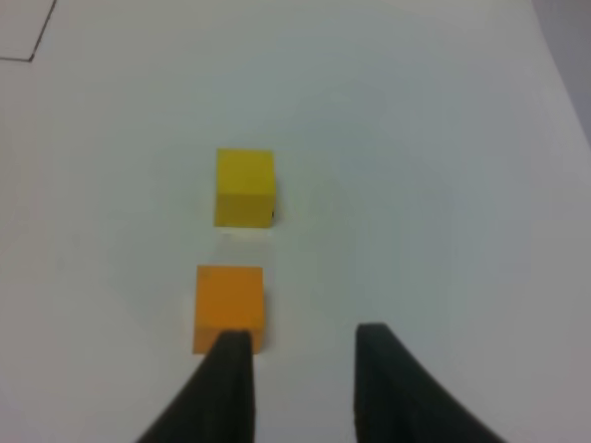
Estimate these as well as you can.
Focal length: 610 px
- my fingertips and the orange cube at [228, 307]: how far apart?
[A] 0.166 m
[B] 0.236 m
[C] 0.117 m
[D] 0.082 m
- [B] 0.236 m
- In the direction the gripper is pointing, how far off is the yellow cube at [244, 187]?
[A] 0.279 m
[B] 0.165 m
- [A] 0.279 m
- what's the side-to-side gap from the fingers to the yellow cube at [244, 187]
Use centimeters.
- 1.6 cm left
